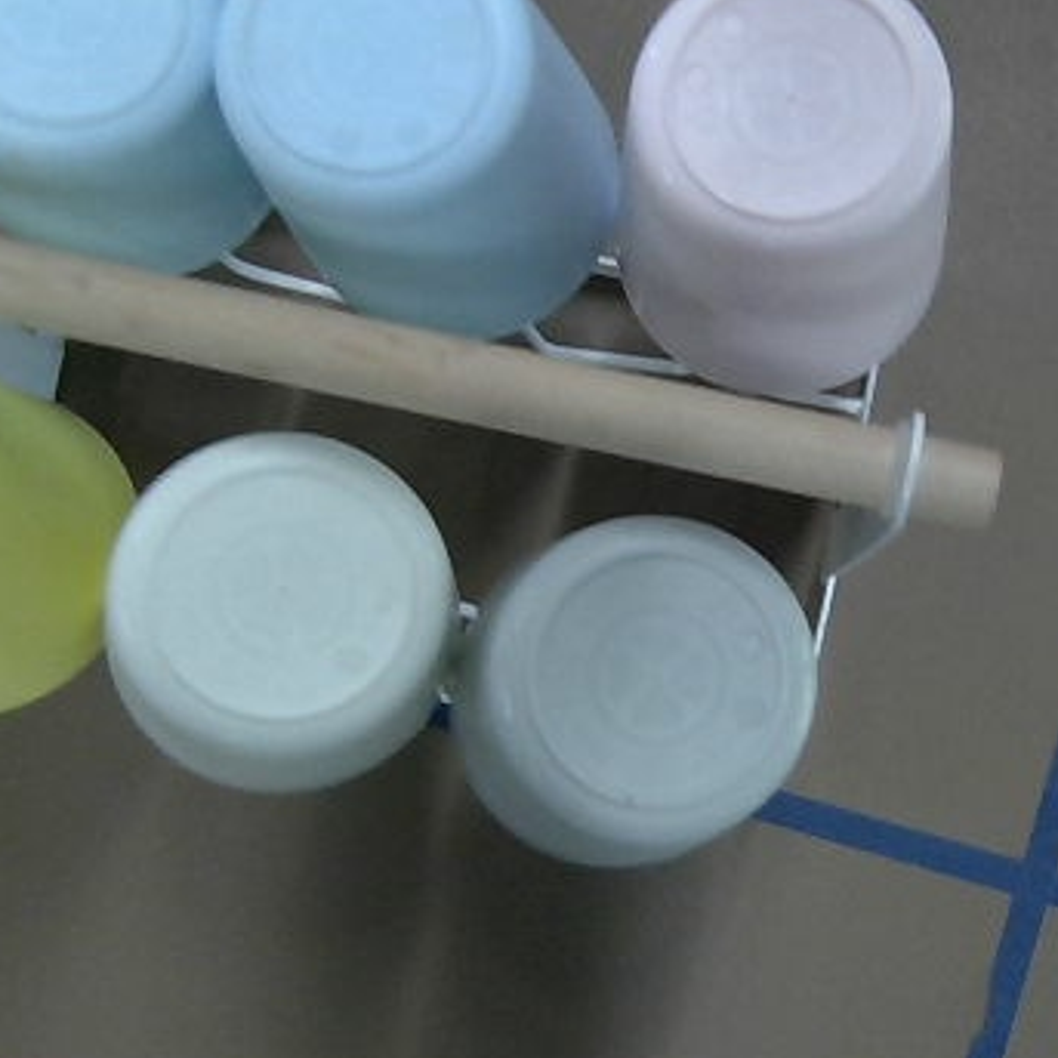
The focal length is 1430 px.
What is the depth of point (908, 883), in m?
0.397
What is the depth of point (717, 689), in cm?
24.5
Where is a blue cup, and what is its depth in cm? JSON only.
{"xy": [414, 115], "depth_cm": 24.6}
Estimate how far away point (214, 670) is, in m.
0.241
